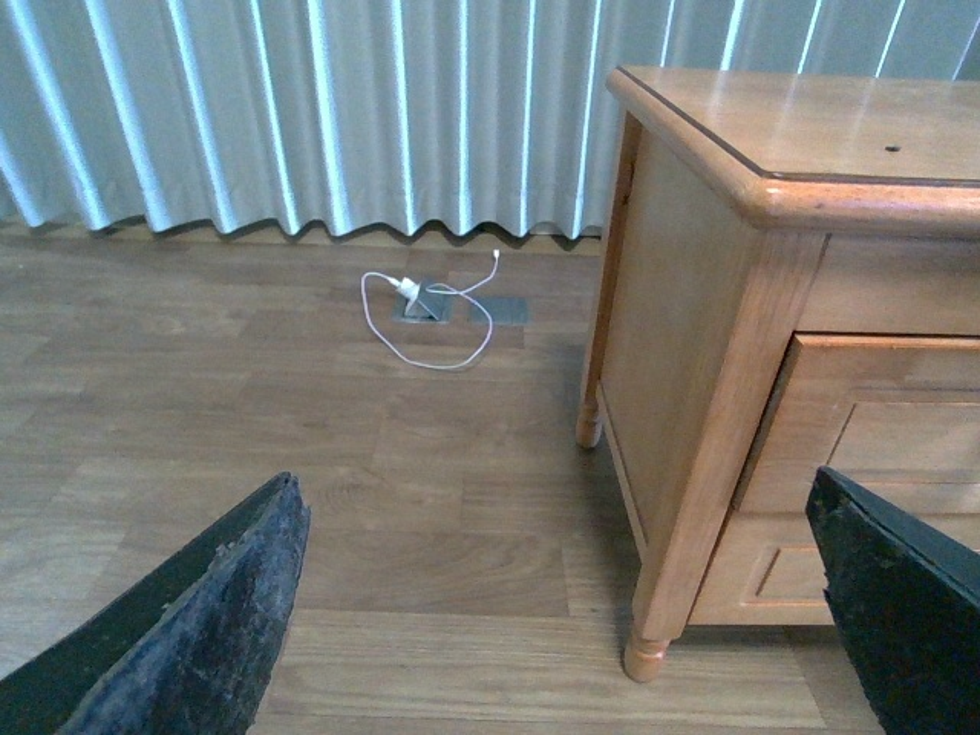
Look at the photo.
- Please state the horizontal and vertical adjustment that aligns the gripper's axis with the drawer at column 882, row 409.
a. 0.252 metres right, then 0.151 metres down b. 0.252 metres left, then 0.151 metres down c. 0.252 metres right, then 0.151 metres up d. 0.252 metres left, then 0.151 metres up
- a
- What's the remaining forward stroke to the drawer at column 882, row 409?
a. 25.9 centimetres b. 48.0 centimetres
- a
